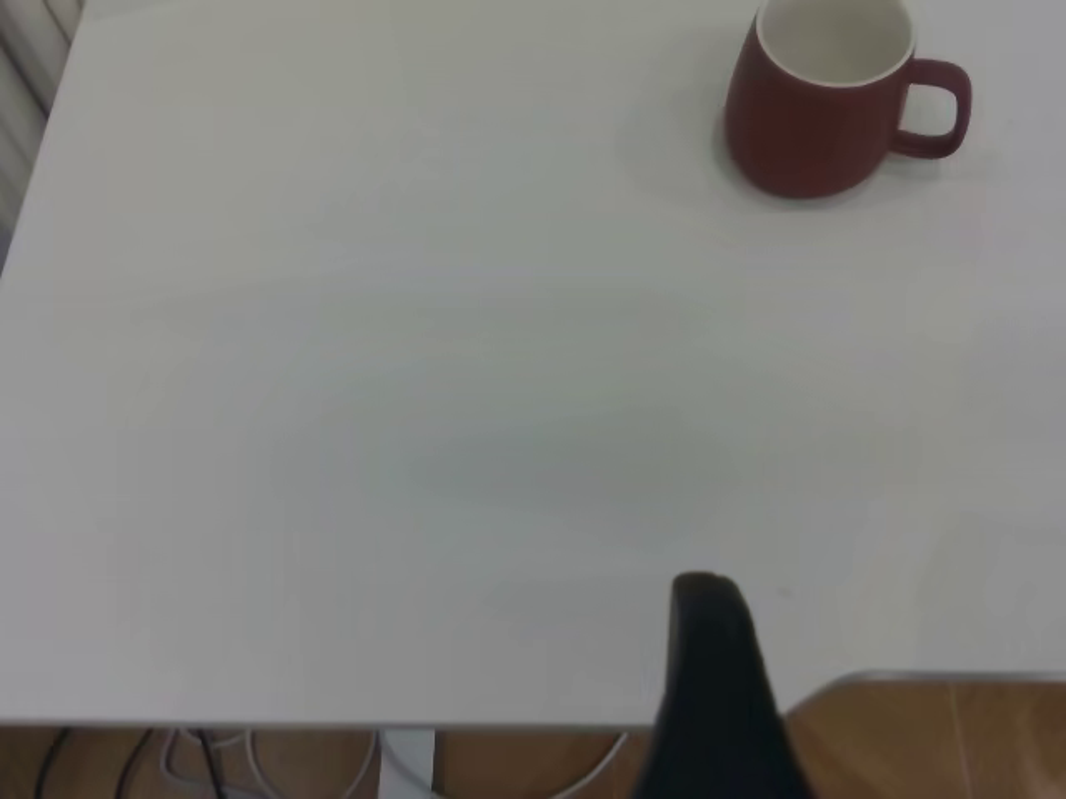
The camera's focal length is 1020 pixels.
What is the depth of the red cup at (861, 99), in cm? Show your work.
Actual size ≈ 13.6 cm
Edge pixels: (728, 99), (970, 99)
Size in pixels = 970 − 728 = 242 px
Depth = focal length × actual size / size in pixels = 1020 × 13.6 / 242 = 57.3 cm
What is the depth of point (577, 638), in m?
0.478
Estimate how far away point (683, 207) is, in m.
0.579
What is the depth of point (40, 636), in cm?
49.1
